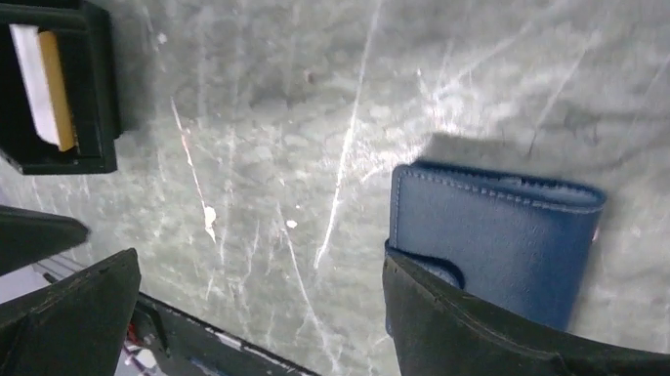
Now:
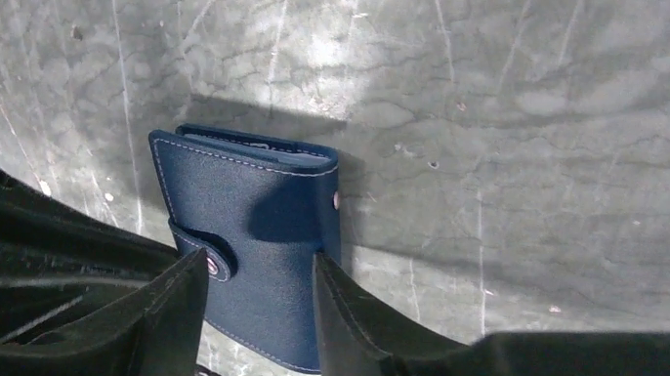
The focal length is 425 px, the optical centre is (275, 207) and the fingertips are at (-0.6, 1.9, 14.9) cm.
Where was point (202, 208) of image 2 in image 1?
[435, 235]
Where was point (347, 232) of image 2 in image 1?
[593, 262]
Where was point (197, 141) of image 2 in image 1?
[450, 175]
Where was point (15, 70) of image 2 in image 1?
[216, 108]
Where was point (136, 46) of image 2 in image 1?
[379, 91]
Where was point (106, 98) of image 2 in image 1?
[324, 134]
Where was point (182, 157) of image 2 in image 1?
[428, 190]
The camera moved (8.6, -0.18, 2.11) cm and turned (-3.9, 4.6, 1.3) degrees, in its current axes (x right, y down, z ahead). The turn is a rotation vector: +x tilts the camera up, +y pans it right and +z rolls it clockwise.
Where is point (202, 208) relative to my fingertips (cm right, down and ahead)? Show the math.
Same point in image 1: (435, 235)
Lens distortion: small
Corrected for the turn = (435, 235) rotated by (3.9, -4.6, -1.3) degrees = (397, 203)
Parallax in x = 397 - 202 = 195 px
Pixels from centre = 397 - 275 = 122 px
Depth = (focal length * move right - pixels from centre * move ahead) / parallax = (425 * 8.6 - 122 * 2.11) / 195 = (3655 - 257.42) / 195 = 3397.58 / 195 = 17.4 cm
Right of the camera = (x - centre x) * depth / focal length = (202 - 275) * 17.4 / 425 = -3.0 cm
Down from the camera = (y - centre y) * depth / focal length = (208 - 207) * 17.4 / 425 = 0.0 cm
Offset = (right, down, depth) - fingertips = (-3.0, 0.0, 17.4) - (-0.6, 1.9, 14.9) = (-2.4, -1.9, 2.5) cm
If I closed now, would that point be between the fingertips? no
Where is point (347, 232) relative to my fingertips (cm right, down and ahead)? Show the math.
Same point in image 1: (593, 262)
Lens distortion: small
Corrected for the turn = (593, 262) rotated by (3.9, -4.6, -1.3) degrees = (542, 224)
Parallax in x = 542 - 347 = 195 px
Pixels from centre = 542 - 275 = 267 px
Depth = (focal length * move right - pixels from centre * move ahead) / parallax = (425 * 8.6 - 267 * 2.11) / 195 = (3655 - 563.37) / 195 = 3091.63 / 195 = 15.9 cm
Right of the camera = (x - centre x) * depth / focal length = (347 - 275) * 15.9 / 425 = 2.7 cm
Down from the camera = (y - centre y) * depth / focal length = (232 - 207) * 15.9 / 425 = 0.9 cm
Offset = (right, down, depth) - fingertips = (2.7, 0.9, 15.9) - (-0.6, 1.9, 14.9) = (3.3, -1.0, 1.0) cm
If I closed now, would that point be between the fingertips? maybe
